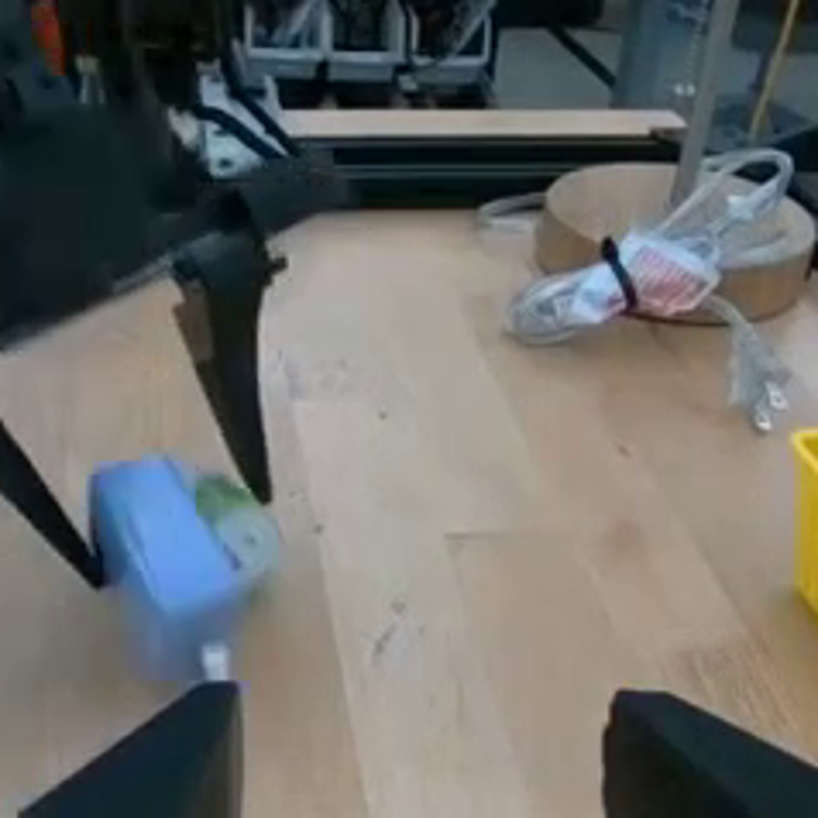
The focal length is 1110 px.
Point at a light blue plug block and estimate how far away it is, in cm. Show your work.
Pixel: (180, 582)
Edge pixels: (136, 462), (204, 650)
Apparent span = sqrt((204 - 136)^2 + (650 - 462)^2) = 200 px
Actual span ≈ 6.6 cm
Distance from the camera = focal length * actual span / apparent span = 1110 * 6.6 / 200 = 36.6 cm
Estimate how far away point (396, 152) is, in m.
0.690
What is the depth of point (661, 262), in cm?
51.6
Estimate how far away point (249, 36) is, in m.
2.073
